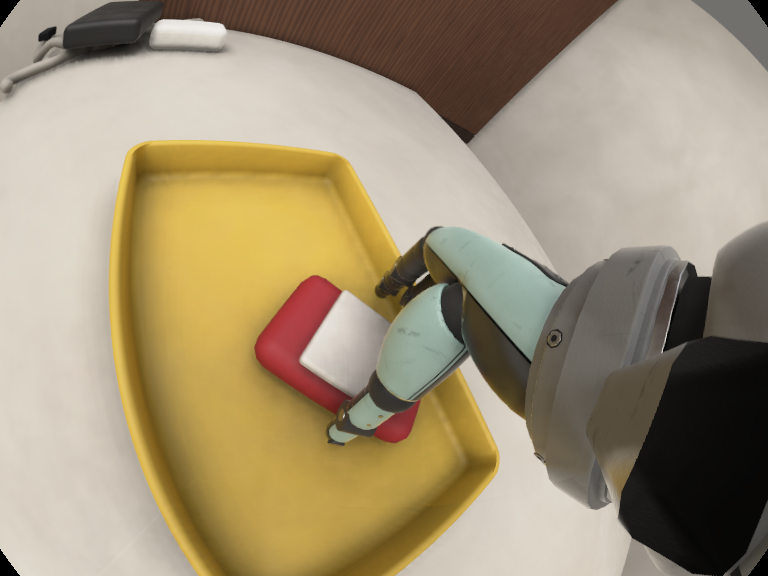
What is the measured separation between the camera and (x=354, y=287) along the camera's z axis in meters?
0.24

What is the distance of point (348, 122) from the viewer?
432 mm

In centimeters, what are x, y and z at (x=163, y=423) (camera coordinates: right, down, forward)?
(-12.3, 7.6, 10.9)

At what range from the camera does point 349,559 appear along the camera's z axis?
117 millimetres

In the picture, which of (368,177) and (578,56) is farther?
(578,56)

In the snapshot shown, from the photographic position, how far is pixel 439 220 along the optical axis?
41.5 cm

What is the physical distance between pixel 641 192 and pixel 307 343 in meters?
1.44

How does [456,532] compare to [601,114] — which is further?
[601,114]

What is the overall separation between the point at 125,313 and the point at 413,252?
0.546 ft

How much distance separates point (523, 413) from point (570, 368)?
0.102 ft

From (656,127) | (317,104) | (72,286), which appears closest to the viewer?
(72,286)

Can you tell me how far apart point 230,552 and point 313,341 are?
0.14 metres

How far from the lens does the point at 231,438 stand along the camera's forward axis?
0.13m

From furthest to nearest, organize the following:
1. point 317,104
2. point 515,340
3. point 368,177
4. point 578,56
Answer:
point 578,56 > point 317,104 > point 368,177 > point 515,340

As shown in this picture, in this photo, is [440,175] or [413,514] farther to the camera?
[440,175]

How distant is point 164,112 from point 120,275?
263mm

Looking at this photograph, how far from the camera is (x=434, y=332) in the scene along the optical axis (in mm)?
88

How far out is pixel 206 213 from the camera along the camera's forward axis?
189 millimetres

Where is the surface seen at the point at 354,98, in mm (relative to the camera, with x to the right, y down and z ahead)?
(-66, -421, 521)

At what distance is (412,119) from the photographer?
2.152 feet

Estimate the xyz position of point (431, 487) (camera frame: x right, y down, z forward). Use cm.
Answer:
(3.7, 15.6, 17.8)

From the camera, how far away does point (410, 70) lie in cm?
83.0

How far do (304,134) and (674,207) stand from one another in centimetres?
143.2
